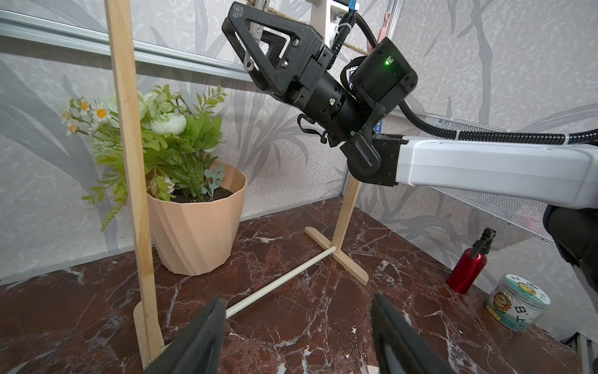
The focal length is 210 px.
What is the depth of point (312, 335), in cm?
38.7
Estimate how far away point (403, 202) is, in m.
0.79
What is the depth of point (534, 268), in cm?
54.7
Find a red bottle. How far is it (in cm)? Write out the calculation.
Pixel: (470, 265)
Edges: (453, 290), (494, 230)
Span in the image = sqrt((494 - 453)**2 + (290 - 230)**2) = 73 px
Real span ~ 18.7 cm
Depth = focal length * real span / span in the image = 210 * 18.7 / 73 = 53.8 cm
